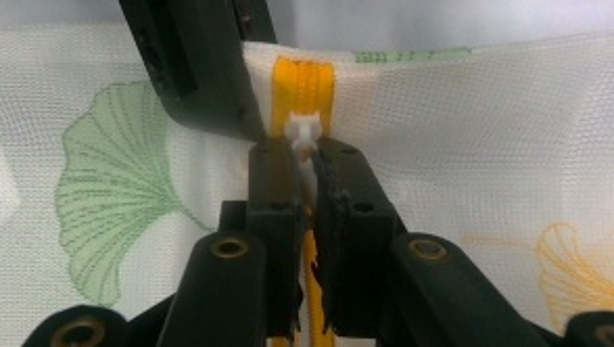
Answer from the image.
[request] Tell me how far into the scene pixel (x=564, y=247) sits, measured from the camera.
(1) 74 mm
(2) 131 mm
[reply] 2
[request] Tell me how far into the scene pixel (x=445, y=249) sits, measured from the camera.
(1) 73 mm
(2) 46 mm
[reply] 1
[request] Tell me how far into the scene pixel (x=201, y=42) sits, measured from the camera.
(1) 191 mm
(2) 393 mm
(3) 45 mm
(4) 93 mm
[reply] 4
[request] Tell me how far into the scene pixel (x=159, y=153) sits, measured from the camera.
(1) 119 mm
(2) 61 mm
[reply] 1
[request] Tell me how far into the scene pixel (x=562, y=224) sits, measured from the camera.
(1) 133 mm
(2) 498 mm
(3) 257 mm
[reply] 1
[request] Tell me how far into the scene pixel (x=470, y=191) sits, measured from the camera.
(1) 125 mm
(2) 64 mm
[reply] 1
